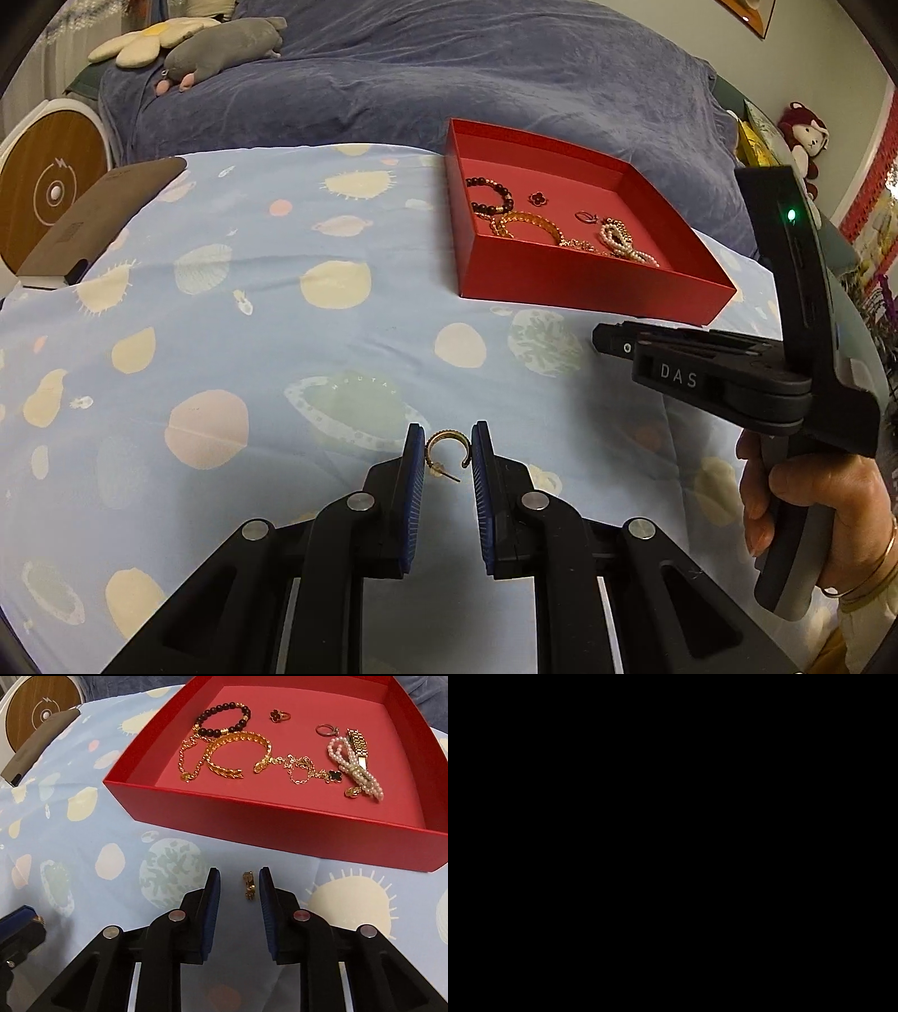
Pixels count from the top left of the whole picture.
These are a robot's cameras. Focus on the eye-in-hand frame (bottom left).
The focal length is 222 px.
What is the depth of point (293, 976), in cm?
9.7
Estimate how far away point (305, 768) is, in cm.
17.6
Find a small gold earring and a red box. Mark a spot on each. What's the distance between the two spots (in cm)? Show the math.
Small gold earring: at (250, 888), depth ≈ 12.8 cm
Red box: at (274, 831), depth ≈ 11.9 cm
Offset in the image plane ≈ 3.8 cm
Depth offset = 12.8 − 11.9 = 0.9 cm
Distance = √(offset in the image plane² + depth offset²) = √(3.8² + 0.9²) = 3.9 cm
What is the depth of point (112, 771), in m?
0.134
